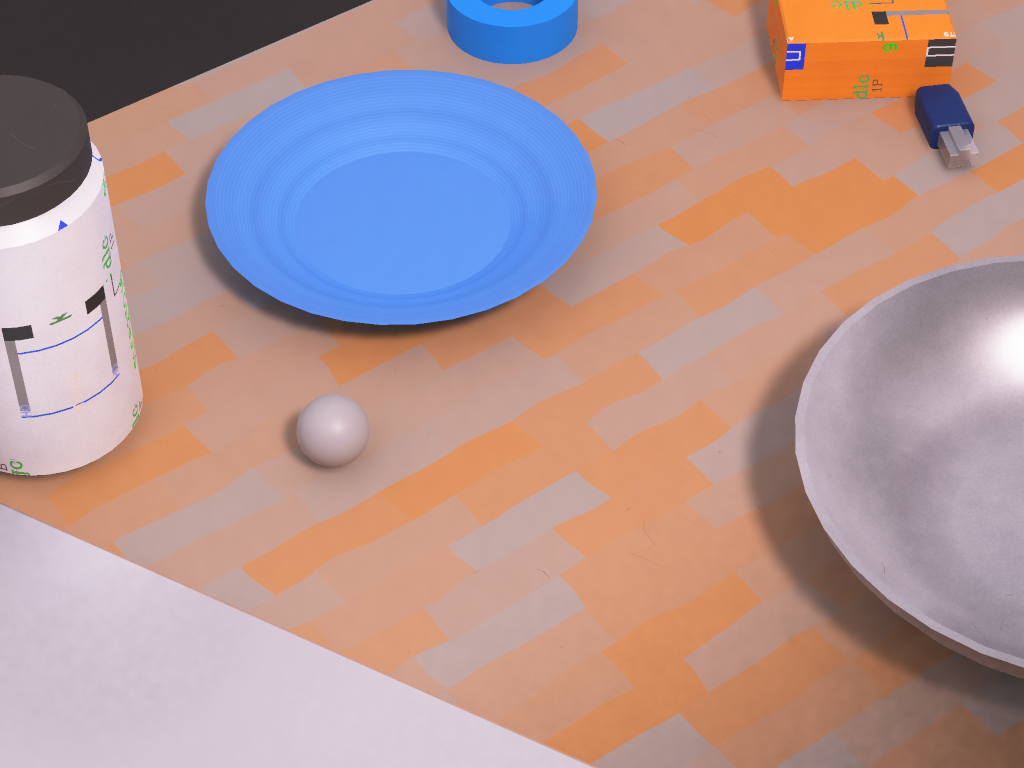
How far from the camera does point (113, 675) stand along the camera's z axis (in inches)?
27.69

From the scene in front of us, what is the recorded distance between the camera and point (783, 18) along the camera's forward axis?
2.990 ft

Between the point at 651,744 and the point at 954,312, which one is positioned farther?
the point at 954,312

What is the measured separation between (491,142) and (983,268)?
0.21 meters

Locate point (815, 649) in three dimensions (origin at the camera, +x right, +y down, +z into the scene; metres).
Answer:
(0.097, 0.085, 0.724)

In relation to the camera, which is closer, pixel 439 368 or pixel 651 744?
pixel 651 744

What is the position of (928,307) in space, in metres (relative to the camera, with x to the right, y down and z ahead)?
(0.145, -0.027, 0.788)

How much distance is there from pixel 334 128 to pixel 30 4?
4.594 ft

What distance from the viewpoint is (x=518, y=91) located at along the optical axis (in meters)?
0.93

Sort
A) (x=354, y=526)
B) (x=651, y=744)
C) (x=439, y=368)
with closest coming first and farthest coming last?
(x=651, y=744)
(x=354, y=526)
(x=439, y=368)

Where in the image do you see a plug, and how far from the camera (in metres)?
[946,124], 0.892 metres

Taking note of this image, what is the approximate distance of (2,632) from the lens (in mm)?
715

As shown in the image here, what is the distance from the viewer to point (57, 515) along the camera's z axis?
766 mm

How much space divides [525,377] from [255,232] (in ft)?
0.40

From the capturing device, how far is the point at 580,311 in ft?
2.74

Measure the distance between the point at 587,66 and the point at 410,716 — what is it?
1.134 feet

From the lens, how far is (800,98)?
36.23 inches

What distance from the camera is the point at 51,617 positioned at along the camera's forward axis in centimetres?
72.0

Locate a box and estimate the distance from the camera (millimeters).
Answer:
[859,47], 903 millimeters
